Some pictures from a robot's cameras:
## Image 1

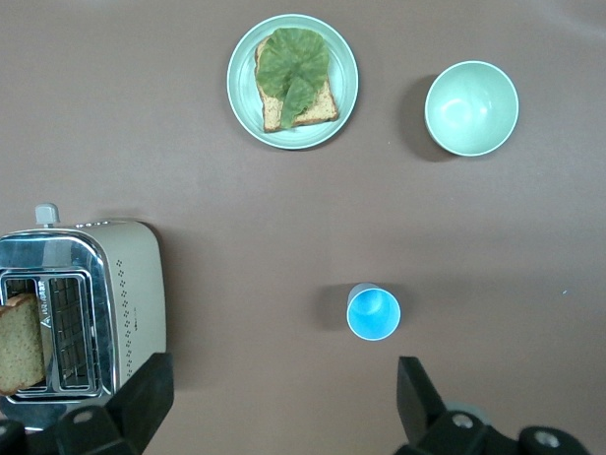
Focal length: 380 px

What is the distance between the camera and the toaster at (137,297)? 52.5cm
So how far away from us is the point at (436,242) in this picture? 61.8cm
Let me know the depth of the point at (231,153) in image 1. 61.5cm
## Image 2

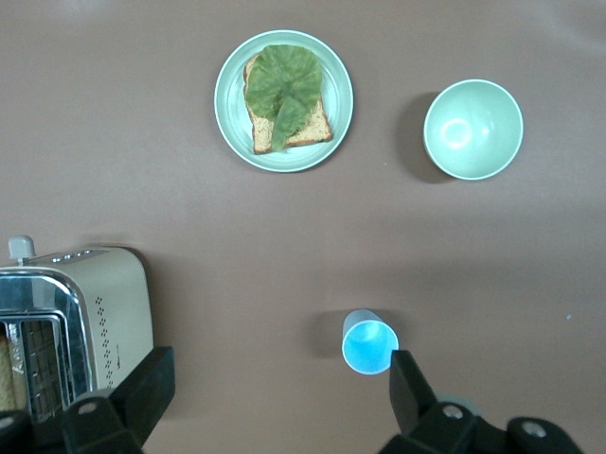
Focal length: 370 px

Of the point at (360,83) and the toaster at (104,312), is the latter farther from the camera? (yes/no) No
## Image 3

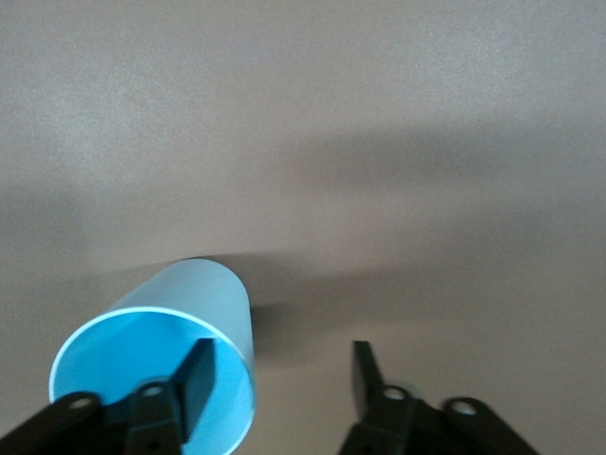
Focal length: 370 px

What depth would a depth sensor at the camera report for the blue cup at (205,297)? 15.0cm
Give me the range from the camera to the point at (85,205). 20.1cm
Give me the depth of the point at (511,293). 22.9cm
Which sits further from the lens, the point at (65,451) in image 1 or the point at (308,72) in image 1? The point at (308,72) in image 1
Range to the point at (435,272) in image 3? 22.3cm
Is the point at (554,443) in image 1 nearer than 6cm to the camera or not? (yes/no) No
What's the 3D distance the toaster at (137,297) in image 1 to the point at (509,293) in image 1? 57.8cm
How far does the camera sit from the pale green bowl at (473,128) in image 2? 53.7cm
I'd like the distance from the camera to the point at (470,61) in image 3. 19.2cm
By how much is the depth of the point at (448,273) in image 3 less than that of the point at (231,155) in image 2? 33.5cm
